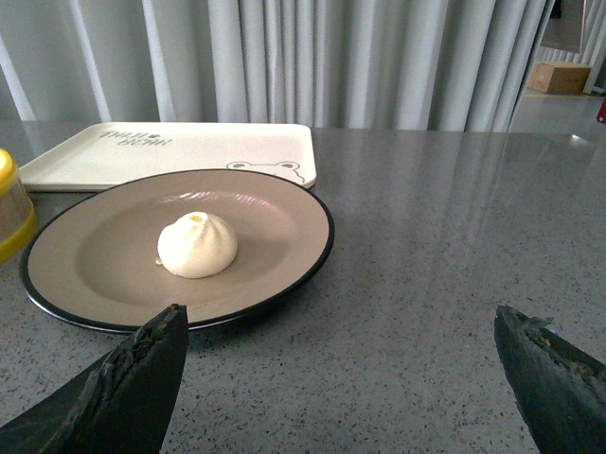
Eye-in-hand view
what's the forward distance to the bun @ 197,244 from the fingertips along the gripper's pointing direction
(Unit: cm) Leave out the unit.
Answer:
14.9
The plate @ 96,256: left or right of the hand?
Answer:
left
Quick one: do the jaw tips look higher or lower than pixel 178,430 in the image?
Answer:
Higher
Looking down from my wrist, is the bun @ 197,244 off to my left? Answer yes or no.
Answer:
Yes
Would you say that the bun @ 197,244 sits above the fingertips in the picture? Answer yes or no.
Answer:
Yes
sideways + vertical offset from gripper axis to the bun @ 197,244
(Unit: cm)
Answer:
8.3 left, 7.1 down
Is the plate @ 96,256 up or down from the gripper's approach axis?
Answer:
down
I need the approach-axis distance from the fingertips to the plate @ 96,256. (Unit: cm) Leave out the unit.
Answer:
16.3
